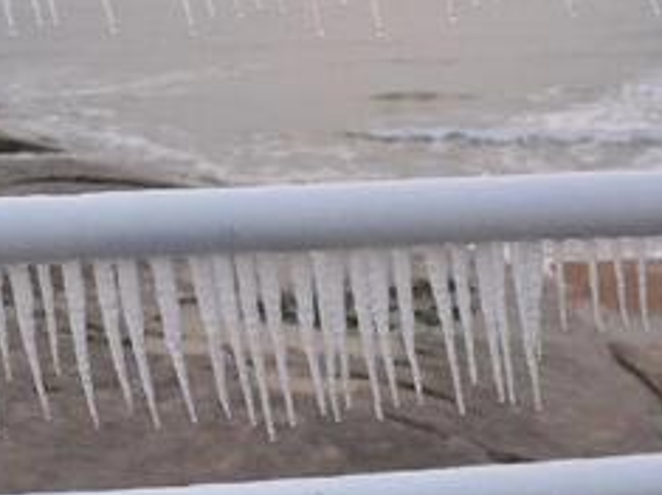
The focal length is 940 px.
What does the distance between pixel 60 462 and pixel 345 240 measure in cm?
236

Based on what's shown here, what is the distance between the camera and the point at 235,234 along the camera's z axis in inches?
33.1

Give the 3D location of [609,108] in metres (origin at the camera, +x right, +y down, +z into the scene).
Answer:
(3.51, -1.84, 13.07)

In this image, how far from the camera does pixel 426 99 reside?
1425 cm

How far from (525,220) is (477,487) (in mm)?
311

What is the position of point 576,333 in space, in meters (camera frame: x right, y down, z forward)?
(1.04, 0.36, 4.55)

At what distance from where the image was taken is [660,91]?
1456 centimetres

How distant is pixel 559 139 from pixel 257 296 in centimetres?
1065

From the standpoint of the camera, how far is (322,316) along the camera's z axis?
99 centimetres

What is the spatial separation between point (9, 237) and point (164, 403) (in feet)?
8.88

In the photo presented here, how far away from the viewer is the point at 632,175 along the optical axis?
3.06ft

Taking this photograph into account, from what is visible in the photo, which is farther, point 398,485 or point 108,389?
point 108,389

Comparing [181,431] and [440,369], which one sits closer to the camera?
[181,431]

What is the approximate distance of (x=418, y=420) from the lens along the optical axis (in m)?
3.26

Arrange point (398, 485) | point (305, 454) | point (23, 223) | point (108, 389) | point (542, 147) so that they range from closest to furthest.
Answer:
1. point (23, 223)
2. point (398, 485)
3. point (305, 454)
4. point (108, 389)
5. point (542, 147)

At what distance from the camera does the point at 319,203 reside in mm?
850

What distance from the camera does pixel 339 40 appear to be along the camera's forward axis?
23.1 m

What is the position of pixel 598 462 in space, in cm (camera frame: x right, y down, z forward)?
(26, 22, 108)

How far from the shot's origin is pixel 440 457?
3060 millimetres

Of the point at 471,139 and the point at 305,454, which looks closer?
the point at 305,454

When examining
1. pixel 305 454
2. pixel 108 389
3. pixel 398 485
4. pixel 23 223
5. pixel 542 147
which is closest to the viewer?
pixel 23 223

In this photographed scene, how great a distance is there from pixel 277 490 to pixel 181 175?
825cm

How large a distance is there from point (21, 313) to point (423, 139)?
10515 millimetres
